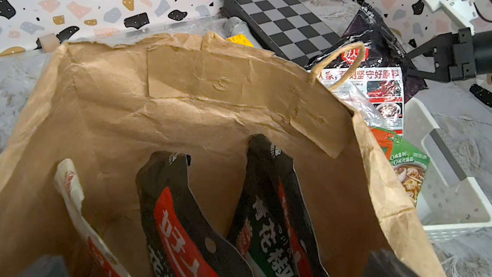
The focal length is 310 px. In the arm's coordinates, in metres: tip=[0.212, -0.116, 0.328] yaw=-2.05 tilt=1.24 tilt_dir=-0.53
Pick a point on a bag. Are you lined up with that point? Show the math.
Bag: at (186, 94)
Where the gripper would land if lowered straight down: below the picture
Gap right in the picture ≈ -0.014 m
Gap up in the picture ≈ 0.130 m
Picture right, in the arm's axes = (cos(yaw), sin(yaw)) = (cos(-2.05), sin(-2.05)) = (-0.461, -0.887)
Picture up, in the arm's axes = (-sin(yaw), cos(yaw)) = (0.887, -0.461)
Move = gap right * picture right + gap up * picture up = -0.014 * (-0.461, -0.887) + 0.130 * (0.887, -0.461) = (0.122, -0.048) m
Goal = tip + move = (0.212, -0.116) + (0.122, -0.048) = (0.334, -0.164) m
Length of the move = sqrt(0.122^2 + (-0.048)^2) = 0.131 m
Lined up (within 0.02 m)? 0.131 >= 0.02, so no
